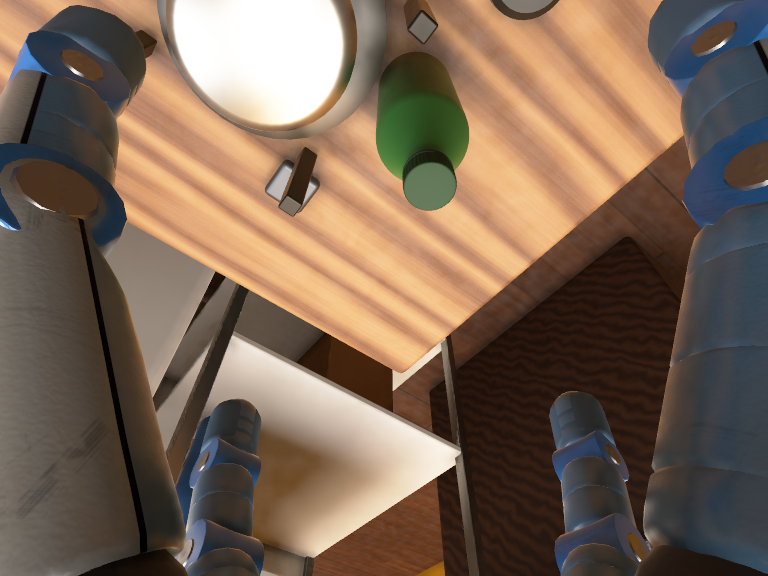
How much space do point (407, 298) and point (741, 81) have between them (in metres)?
0.538

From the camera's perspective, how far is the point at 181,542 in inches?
1.95

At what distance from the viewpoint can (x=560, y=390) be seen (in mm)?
1408

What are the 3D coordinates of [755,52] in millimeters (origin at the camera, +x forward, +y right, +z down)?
(70, 54, -34)

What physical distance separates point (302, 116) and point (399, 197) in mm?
157

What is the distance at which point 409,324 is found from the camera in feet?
2.067

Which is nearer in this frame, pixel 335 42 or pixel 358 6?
pixel 335 42

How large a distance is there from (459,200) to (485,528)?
1169 millimetres

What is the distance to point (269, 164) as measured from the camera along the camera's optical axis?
500mm

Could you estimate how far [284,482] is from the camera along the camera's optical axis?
3.585ft

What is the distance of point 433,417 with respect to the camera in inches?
72.48

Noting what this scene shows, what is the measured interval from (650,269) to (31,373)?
154.2 cm

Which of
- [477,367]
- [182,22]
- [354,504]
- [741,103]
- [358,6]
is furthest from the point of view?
[477,367]

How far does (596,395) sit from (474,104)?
107.2 centimetres

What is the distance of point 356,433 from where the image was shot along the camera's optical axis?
983 millimetres

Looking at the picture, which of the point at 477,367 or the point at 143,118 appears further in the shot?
the point at 477,367

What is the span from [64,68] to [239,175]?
17.63 inches

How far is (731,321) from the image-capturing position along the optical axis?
5.0 cm

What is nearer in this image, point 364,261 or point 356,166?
point 356,166

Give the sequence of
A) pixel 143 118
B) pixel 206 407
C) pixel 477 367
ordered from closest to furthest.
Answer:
pixel 143 118 < pixel 206 407 < pixel 477 367

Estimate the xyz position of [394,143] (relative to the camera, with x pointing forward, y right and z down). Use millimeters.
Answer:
(323, 7, -96)

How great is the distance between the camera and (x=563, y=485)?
144 millimetres

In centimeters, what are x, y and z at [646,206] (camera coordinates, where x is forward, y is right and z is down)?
(146.6, 79.5, -24.7)
